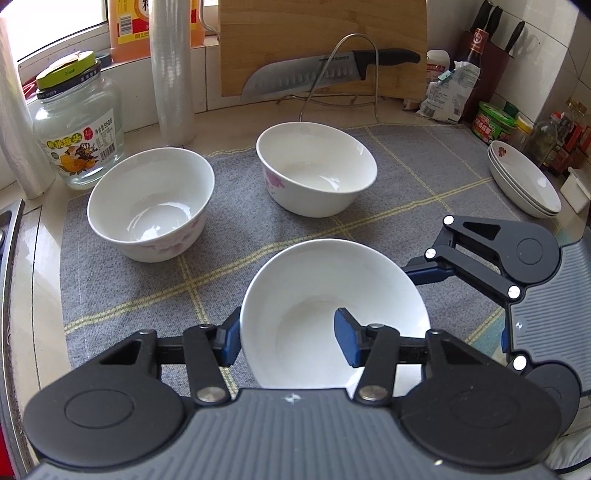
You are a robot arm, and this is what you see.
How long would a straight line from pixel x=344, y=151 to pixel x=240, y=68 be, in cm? 16.7
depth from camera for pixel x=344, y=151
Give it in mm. 273
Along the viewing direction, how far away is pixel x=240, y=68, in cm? 28.1
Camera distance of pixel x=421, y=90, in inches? 15.5
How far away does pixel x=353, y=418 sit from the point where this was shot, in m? 0.049
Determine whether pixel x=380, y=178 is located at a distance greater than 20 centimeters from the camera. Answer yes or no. Yes.
